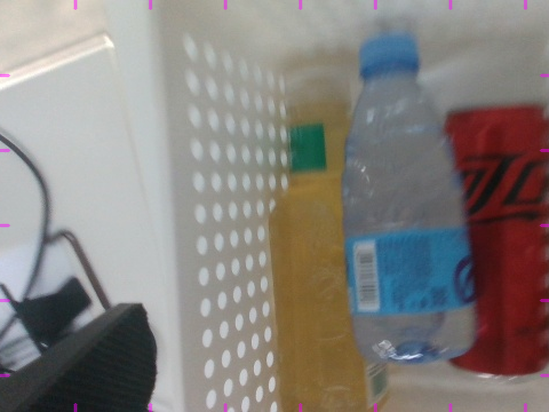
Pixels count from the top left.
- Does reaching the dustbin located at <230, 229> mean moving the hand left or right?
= left
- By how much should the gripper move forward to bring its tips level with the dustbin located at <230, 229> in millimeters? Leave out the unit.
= 149
